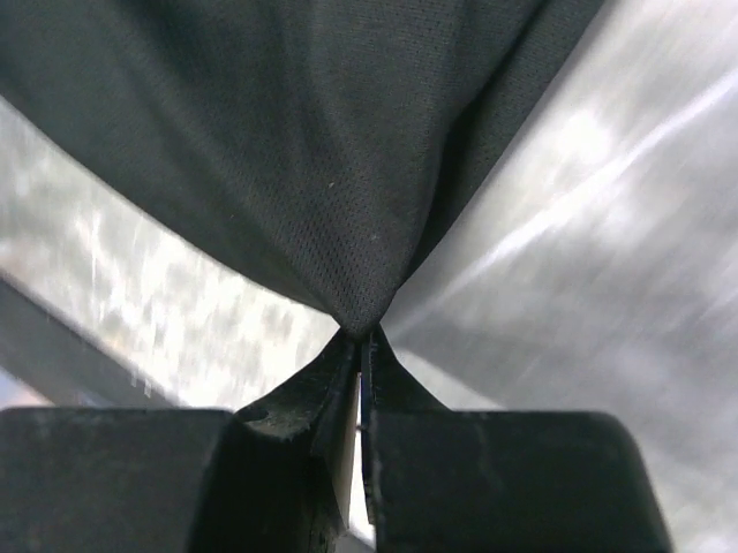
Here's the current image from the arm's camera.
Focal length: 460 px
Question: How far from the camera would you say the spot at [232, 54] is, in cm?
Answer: Maybe 12.3 centimeters.

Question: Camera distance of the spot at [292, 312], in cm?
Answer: 17.1 centimeters, roughly.

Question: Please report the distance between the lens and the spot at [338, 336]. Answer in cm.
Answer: About 12.6 centimeters.

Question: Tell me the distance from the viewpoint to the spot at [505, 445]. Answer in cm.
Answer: 3.2 centimeters, roughly.

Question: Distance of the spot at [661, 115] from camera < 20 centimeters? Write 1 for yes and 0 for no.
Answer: 1

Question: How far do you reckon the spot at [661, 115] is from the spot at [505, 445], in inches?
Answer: Straight line: 3.4 inches.

